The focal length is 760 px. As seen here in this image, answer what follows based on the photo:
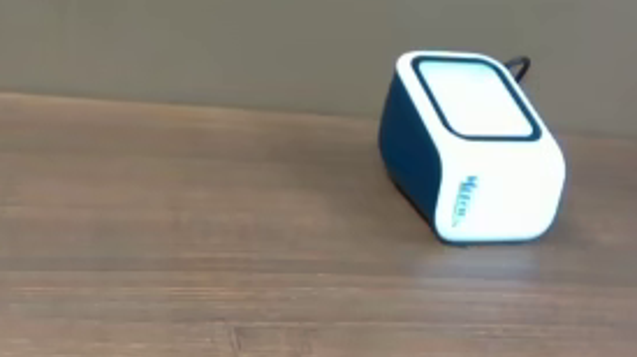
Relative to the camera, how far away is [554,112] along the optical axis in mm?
711

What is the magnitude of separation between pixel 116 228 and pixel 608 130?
482 millimetres

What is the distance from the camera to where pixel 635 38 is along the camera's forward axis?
690mm

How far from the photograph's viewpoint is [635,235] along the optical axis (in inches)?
22.53

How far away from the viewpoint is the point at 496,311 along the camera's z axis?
0.45m

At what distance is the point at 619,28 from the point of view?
0.68m

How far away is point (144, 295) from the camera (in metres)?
0.39

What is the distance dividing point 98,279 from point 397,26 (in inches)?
13.57

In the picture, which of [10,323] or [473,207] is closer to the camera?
[10,323]

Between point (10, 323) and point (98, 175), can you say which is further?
point (98, 175)

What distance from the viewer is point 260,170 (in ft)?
1.79

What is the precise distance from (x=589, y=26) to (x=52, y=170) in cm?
45.5

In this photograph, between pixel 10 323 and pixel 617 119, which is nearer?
pixel 10 323

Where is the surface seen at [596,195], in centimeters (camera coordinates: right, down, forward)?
(20.3, 1.3, 61.5)

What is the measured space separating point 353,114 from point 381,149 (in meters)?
0.10

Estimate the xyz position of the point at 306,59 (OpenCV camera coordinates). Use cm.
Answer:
(-1.2, -9.8, 62.7)

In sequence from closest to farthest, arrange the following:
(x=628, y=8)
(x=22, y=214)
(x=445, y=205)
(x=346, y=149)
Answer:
(x=22, y=214)
(x=445, y=205)
(x=346, y=149)
(x=628, y=8)

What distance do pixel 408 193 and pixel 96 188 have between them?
21.2 cm

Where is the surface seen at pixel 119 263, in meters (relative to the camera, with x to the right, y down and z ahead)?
(-0.113, 0.048, 0.413)

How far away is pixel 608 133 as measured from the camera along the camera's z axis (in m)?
0.74

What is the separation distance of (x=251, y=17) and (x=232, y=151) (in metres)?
0.11

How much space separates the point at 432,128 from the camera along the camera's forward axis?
0.50 metres

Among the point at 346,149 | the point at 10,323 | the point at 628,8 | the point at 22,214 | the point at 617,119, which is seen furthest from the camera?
the point at 617,119
